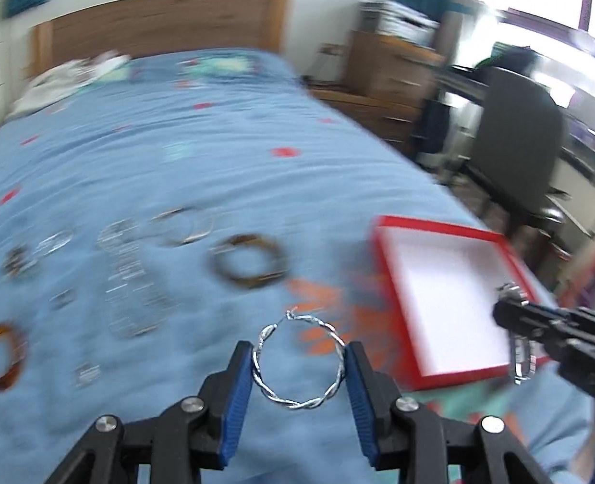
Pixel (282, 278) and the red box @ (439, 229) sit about 225 mm from each other.
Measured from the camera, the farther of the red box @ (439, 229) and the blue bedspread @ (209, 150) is the blue bedspread.
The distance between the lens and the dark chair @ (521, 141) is 765 mm.
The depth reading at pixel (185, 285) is 270 mm.
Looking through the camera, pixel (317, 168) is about 499 mm away.
